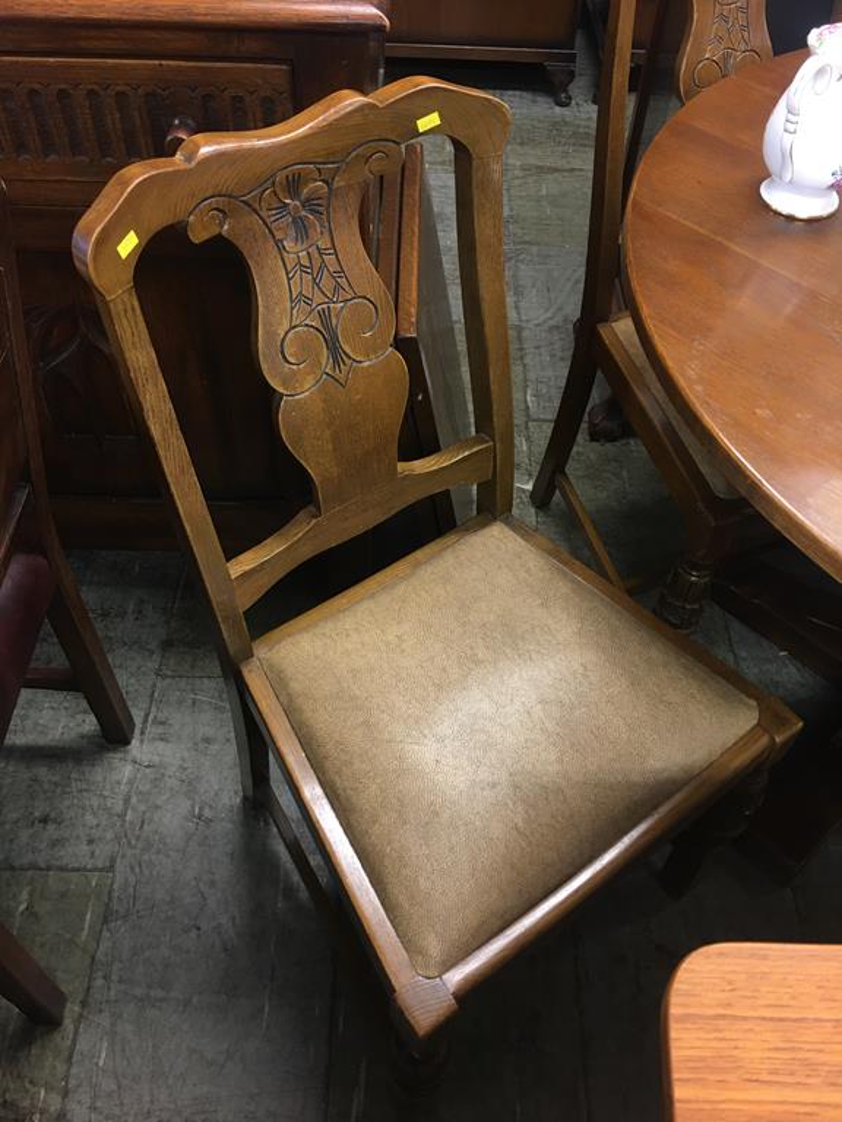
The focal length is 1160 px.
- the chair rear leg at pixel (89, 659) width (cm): 4.0
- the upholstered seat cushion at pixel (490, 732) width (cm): 41.9
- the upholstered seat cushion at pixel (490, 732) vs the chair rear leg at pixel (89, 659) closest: upholstered seat cushion
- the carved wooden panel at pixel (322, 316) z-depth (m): 1.021
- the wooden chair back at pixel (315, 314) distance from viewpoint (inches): 40.0
